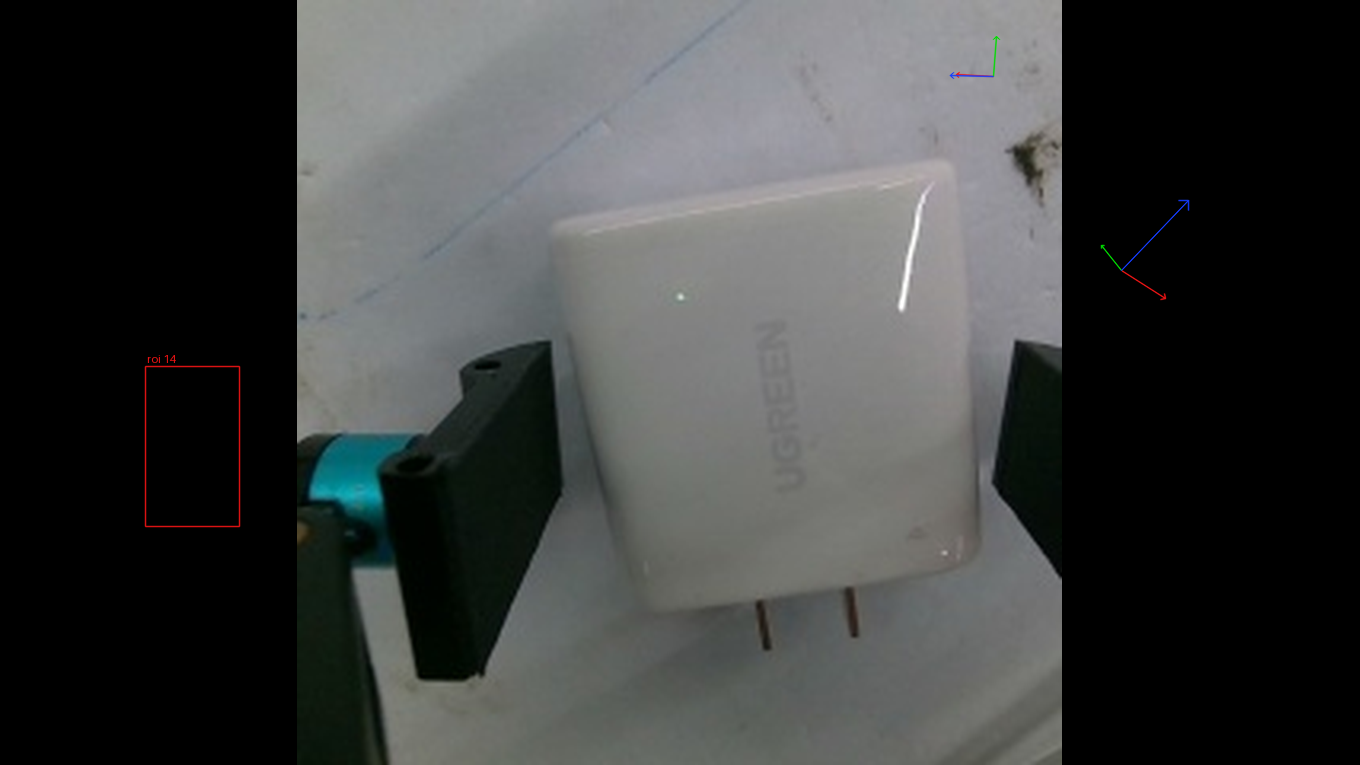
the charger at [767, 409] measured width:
45 mm
